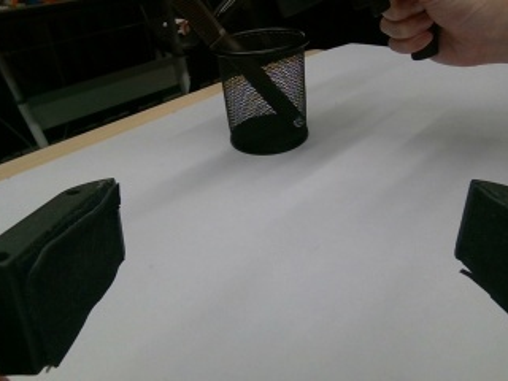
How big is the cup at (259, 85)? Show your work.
True size ≈ 12.0 cm
Endpoints: (259, 29), (259, 154)
Size in pixels = 154 - 29 = 125 px
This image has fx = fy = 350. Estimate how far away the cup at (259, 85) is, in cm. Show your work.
Distance from the camera = focal length * true size / size in pixels = 350 * 12.0 / 125 = 33.6 cm
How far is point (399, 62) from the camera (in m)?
0.55
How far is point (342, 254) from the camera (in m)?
0.23
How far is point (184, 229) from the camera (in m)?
0.26
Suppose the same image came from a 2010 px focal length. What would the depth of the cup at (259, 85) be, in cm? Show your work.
Distance from the camera = focal length * true size / size in pixels = 2010 * 12.0 / 125 = 193.0 cm
